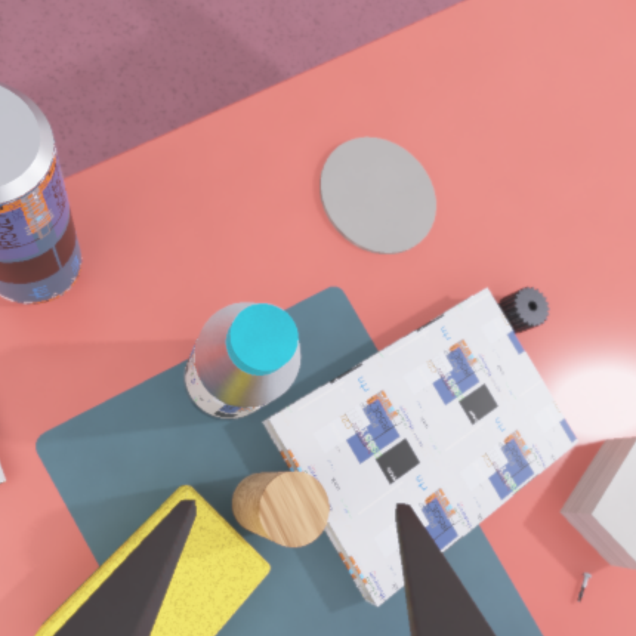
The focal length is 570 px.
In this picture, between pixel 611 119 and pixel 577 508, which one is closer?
pixel 577 508

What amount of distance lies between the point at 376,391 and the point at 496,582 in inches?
6.01

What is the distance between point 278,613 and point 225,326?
0.179m

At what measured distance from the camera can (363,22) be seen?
139.8cm

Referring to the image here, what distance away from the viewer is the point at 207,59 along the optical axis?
1.242 meters

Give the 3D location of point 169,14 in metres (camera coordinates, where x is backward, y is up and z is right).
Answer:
(-1.243, 0.644, -0.315)

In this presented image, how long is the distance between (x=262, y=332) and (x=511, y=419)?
0.704ft

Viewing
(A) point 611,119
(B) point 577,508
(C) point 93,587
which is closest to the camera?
(C) point 93,587

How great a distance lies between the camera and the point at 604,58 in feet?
1.751

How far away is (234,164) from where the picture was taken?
0.390m

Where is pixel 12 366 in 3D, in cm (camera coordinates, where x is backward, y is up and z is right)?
(-31.7, -2.7, -16.9)

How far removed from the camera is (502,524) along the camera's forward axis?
1.247ft

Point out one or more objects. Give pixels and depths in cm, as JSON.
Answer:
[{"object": "gear", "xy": [524, 309], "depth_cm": 40.3}, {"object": "sponge", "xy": [187, 607], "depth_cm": 28.2}, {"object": "cylinder", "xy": [283, 506], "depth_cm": 26.2}, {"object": "bottle", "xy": [241, 360], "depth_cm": 24.0}, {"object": "book", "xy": [423, 437], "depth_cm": 35.8}, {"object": "coaster", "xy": [377, 195], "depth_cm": 41.4}]

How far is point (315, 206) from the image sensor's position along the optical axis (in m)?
0.401

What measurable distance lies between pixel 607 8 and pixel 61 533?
637 mm

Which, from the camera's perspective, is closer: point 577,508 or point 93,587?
point 93,587

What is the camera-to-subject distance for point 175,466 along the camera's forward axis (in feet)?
1.075

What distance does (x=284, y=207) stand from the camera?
1.291 feet
